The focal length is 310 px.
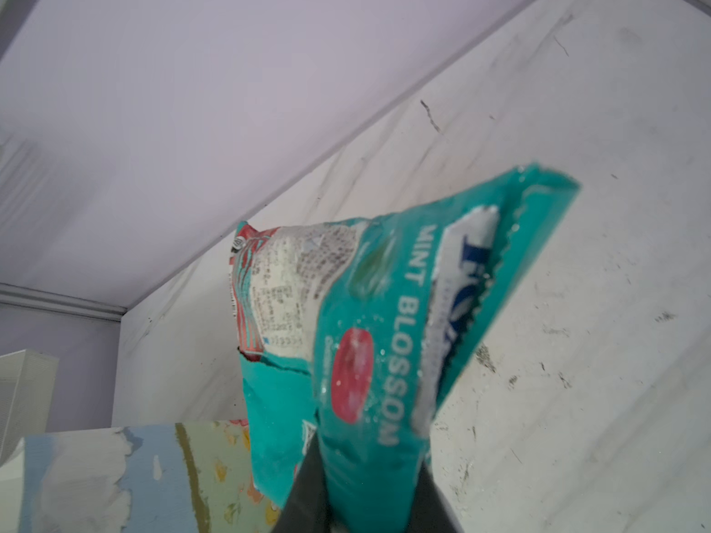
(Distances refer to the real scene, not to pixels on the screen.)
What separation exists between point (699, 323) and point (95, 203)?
0.80 metres

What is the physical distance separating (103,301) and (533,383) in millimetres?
915

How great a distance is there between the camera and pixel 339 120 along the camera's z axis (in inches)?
20.80

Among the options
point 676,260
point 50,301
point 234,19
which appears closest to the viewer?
point 676,260

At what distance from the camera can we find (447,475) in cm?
31.7

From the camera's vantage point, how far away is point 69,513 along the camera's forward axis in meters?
0.23

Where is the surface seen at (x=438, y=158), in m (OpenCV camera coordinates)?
(0.119, -0.143, 0.431)

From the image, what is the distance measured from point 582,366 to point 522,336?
0.06 metres

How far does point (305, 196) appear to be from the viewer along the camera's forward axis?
0.55 meters

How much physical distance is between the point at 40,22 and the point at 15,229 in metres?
0.37

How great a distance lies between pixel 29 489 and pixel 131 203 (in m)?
0.46

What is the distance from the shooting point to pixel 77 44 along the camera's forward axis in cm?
35.7

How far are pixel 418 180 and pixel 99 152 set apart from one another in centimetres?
48.1

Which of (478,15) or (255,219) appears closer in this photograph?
(478,15)

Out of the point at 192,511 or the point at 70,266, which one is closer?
the point at 192,511

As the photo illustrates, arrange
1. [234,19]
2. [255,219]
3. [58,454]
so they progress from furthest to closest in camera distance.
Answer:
[255,219]
[234,19]
[58,454]

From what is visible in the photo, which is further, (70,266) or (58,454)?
(70,266)

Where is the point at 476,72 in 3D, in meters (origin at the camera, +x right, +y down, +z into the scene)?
(0.176, -0.262, 0.439)

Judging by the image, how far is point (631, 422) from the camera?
25.9cm

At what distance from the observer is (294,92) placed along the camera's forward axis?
18.42 inches

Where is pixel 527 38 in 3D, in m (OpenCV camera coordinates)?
(0.237, -0.291, 0.411)

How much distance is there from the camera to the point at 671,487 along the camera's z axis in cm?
23.7

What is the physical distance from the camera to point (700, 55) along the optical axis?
0.30m
